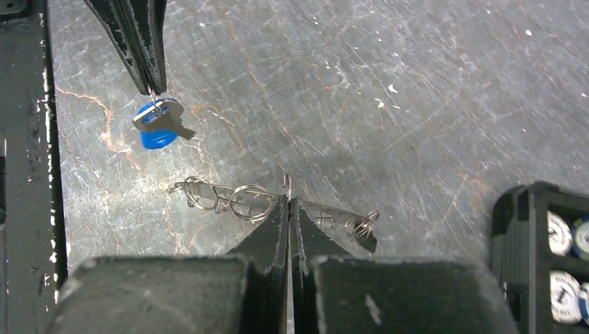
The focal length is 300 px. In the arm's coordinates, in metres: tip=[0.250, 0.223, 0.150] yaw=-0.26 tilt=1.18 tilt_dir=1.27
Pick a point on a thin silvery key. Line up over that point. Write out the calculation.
Thin silvery key: at (160, 117)
Where the gripper would land: (277, 229)
Gap right in the picture ≈ -0.065 m
Gap up in the picture ≈ 0.041 m
Picture right, in the arm's axes = (cos(yaw), sin(yaw)) = (cos(-0.26), sin(-0.26)) = (0.966, -0.257)
Picture up, in the arm's axes = (-sin(yaw), cos(yaw)) = (0.257, 0.966)
Move = gap right × picture right + gap up × picture up = -0.065 × (0.966, -0.257) + 0.041 × (0.257, 0.966) = (-0.052, 0.056) m
Goal = tip + move = (0.250, 0.223) + (-0.052, 0.056) = (0.198, 0.279) m
Length of the move = √((-0.052)² + 0.056²) = 0.076 m
Already lined up (within 0.02 m)? 0.076 ≥ 0.02, so no
